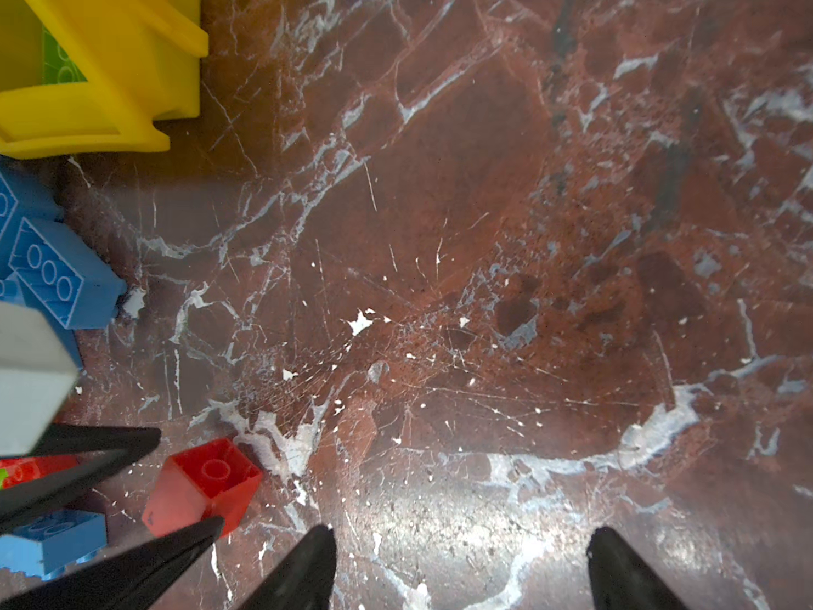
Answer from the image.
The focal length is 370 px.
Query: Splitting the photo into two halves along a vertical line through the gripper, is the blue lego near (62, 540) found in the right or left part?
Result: Left.
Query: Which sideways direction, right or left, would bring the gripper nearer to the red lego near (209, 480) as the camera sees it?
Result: Left.
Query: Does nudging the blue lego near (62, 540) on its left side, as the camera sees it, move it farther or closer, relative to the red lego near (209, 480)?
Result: Closer.
